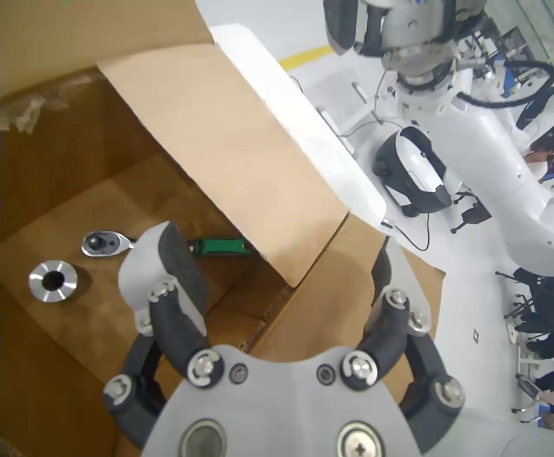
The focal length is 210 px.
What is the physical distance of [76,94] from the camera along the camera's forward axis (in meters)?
0.155

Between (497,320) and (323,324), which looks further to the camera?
(497,320)

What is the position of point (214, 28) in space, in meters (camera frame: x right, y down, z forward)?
(-0.141, -0.416, 0.404)

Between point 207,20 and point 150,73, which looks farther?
point 207,20

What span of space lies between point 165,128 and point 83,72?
7.8 centimetres

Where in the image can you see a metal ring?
(53,281)

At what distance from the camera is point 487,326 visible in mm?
2136

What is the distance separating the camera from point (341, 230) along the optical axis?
22.0cm

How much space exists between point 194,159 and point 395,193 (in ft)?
6.048

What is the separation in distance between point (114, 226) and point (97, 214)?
1.00 inches

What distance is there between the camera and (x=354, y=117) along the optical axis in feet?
4.729

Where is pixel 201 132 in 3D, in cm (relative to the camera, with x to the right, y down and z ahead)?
(-6.9, -8.2, 17.4)

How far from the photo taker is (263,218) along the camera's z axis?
183mm

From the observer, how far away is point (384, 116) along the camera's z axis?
2022mm

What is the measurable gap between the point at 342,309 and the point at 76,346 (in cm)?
27.9

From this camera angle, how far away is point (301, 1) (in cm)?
189.1

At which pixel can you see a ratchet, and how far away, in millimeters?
(101, 242), 232 millimeters

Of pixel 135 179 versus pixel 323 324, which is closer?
pixel 323 324

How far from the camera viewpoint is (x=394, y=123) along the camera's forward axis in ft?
6.808
